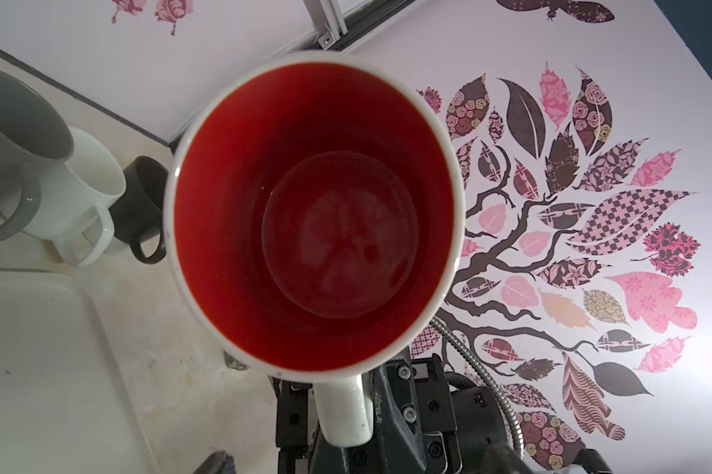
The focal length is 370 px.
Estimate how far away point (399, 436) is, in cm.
16.9
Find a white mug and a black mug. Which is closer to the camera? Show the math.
White mug: at (83, 194), depth ≈ 37.7 cm
Black mug: at (136, 210), depth ≈ 44.3 cm
Compare the depths: 37.7 < 44.3
Closer to the camera: white mug
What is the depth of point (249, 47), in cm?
74.8
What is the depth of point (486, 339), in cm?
70.6
